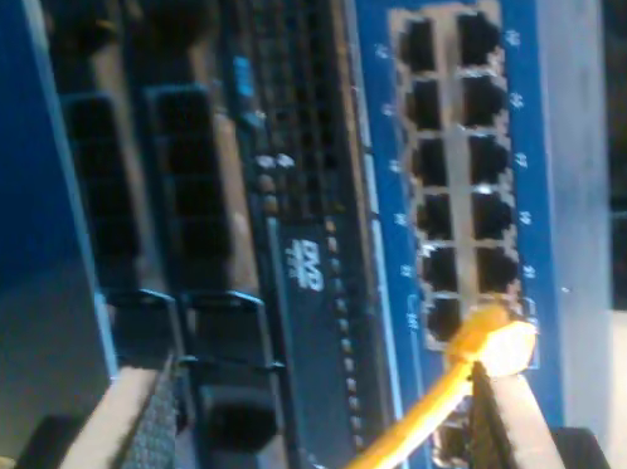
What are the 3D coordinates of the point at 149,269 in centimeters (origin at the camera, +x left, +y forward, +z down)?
(4.5, 21.3, 1.0)

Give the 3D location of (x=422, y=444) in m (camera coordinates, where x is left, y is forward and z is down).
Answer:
(-0.030, 0.214, 0.058)

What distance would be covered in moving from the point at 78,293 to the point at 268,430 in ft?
0.229

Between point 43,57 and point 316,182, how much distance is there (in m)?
0.083

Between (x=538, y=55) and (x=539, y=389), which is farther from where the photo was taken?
(x=539, y=389)

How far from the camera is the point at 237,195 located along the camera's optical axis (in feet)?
0.648

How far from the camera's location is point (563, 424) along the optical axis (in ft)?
0.647

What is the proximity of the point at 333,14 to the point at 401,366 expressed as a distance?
0.094 meters

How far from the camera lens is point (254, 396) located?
0.217 m

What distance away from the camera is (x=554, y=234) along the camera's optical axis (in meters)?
0.184

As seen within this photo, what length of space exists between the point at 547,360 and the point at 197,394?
0.323 feet

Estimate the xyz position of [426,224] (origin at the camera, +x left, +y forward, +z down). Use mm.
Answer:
(-29, 194, -3)

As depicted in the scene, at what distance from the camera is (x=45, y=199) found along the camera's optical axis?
0.731 feet

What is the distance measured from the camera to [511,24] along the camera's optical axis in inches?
6.73

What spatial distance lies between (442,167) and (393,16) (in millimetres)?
38

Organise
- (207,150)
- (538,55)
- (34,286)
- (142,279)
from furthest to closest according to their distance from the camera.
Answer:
(34,286)
(142,279)
(207,150)
(538,55)

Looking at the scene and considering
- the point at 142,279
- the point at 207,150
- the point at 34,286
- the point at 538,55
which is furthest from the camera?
the point at 34,286

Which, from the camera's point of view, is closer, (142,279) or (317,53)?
(317,53)

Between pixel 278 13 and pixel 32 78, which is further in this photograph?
pixel 32 78

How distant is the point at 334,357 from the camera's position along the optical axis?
20.4 cm

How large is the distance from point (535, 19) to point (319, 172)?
0.061 meters

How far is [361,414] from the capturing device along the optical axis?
8.17 inches

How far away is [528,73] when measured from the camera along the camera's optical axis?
6.83 inches
